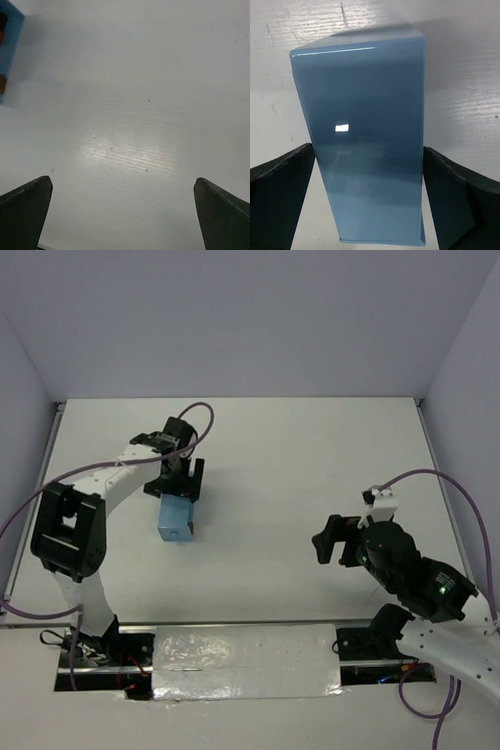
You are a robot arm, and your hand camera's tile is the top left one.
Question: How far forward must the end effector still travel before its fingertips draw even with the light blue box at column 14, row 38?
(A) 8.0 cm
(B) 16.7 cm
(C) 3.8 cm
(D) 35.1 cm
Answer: (D) 35.1 cm

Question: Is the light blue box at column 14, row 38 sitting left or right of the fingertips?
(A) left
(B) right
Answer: (A) left

